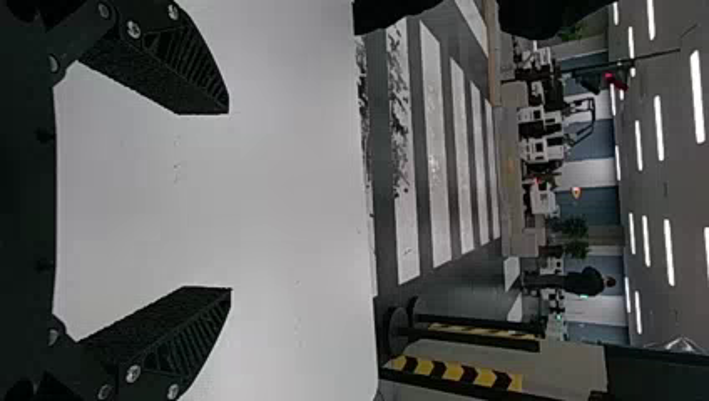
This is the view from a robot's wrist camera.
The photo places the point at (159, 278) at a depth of 34.8 centimetres.
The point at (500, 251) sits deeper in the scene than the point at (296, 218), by 562.4 centimetres.
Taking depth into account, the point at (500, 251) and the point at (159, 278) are 639.9 centimetres apart.
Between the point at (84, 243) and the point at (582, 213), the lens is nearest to the point at (84, 243).
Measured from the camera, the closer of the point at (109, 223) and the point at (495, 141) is the point at (109, 223).
